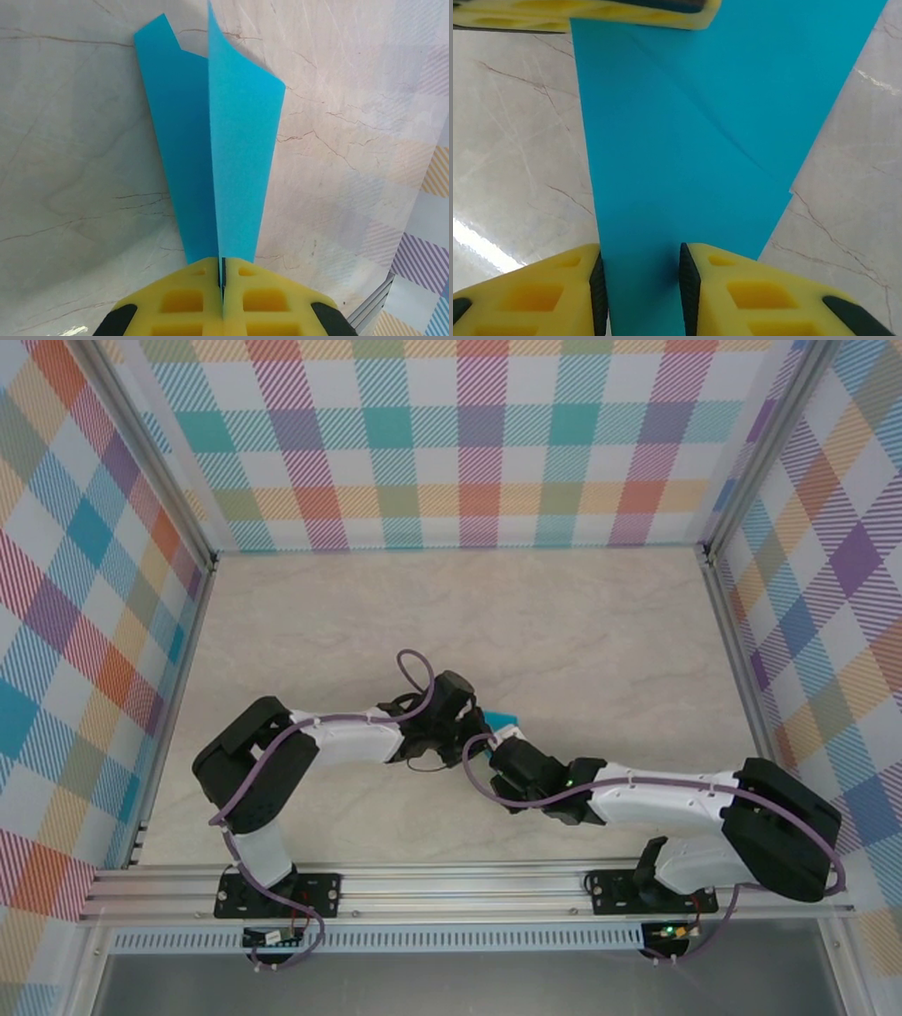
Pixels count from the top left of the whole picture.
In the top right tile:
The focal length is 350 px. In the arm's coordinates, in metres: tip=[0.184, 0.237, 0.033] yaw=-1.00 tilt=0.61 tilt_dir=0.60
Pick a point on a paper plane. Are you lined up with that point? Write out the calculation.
Paper plane: pixel (714, 120)
Spot straight below the gripper: (645, 252)
Error right in the image ≈ 0.024 m
Error up in the image ≈ 0.041 m
Image right, in the arm's axes = (cos(yaw), sin(yaw)) = (cos(-1.00), sin(-1.00)) = (0.540, -0.841)
Image up, in the arm's axes = (-sin(yaw), cos(yaw)) = (0.841, 0.540)
Move = error right × image right + error up × image up = 0.024 × (0.540, -0.841) + 0.041 × (0.841, 0.540) = (0.047, 0.002) m
Target = tip + move = (0.184, 0.237) + (0.047, 0.002) = (0.231, 0.239) m
Distance to move = √(0.047² + 0.002²) = 0.047 m
Lined up (within 0.02 m)? 0.047 ≥ 0.02, so no
